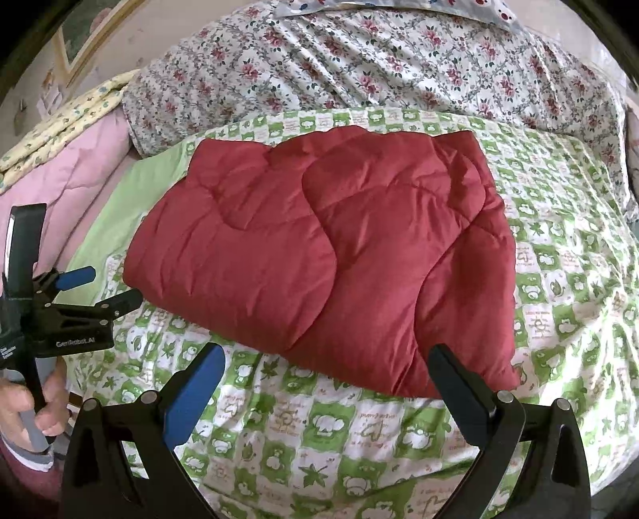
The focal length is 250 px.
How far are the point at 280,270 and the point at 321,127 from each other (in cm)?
46.6

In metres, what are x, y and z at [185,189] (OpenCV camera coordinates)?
(-0.211, -0.128, 0.315)

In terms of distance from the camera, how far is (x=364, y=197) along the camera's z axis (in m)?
0.211

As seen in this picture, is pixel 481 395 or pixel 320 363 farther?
pixel 320 363

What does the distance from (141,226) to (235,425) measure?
0.331 metres

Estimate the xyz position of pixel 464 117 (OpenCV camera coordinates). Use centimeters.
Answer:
(32.8, -36.4, 42.1)

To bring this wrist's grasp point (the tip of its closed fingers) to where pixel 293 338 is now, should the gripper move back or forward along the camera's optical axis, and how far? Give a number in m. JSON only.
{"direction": "forward", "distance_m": 0.049}

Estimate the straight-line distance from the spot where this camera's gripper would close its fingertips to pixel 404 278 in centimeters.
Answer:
7.7

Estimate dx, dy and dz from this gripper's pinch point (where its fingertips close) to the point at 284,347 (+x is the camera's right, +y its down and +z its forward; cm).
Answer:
(-3.2, 2.2, 5.7)

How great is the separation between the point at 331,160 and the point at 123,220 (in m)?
0.634

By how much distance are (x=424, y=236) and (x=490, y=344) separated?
0.098m

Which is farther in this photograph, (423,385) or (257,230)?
(257,230)

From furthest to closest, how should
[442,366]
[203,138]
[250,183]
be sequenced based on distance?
[203,138]
[250,183]
[442,366]

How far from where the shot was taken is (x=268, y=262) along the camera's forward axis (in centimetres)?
19.7

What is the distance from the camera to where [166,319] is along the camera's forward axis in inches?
11.98

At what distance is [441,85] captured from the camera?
400mm

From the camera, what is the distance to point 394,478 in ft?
0.440

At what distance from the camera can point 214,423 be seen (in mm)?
221

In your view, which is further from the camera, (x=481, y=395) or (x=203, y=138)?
(x=203, y=138)

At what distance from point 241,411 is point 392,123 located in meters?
0.592

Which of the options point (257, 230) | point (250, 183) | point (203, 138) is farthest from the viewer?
point (203, 138)

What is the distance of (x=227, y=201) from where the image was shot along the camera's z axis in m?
0.263

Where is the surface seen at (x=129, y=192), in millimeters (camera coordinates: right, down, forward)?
(-664, -276, 610)

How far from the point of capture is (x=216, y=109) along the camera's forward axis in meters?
0.516

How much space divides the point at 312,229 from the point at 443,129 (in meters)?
0.438

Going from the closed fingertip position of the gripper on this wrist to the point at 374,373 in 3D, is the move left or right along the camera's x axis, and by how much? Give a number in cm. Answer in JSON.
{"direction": "right", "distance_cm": 3.3}

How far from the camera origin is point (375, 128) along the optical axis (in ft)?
1.558
